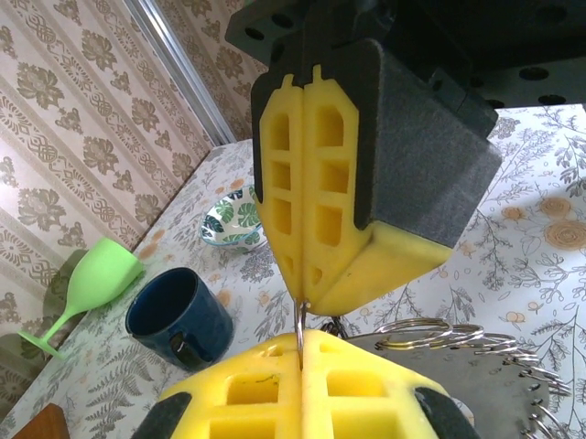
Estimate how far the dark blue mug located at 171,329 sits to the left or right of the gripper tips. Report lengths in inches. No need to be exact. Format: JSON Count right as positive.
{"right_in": -5}
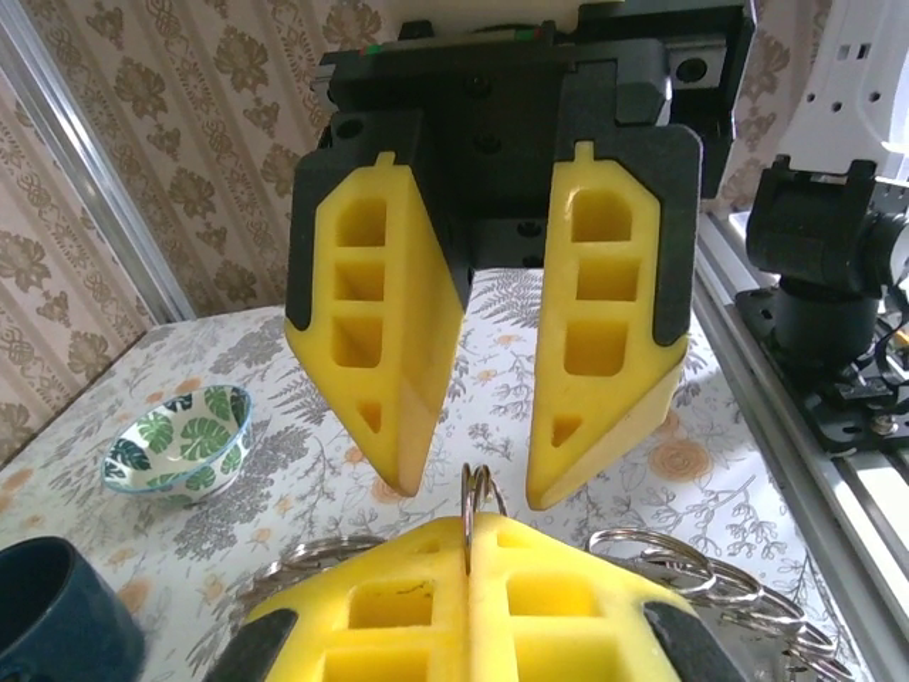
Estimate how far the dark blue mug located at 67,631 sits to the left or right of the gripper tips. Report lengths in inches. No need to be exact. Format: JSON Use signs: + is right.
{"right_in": -8}
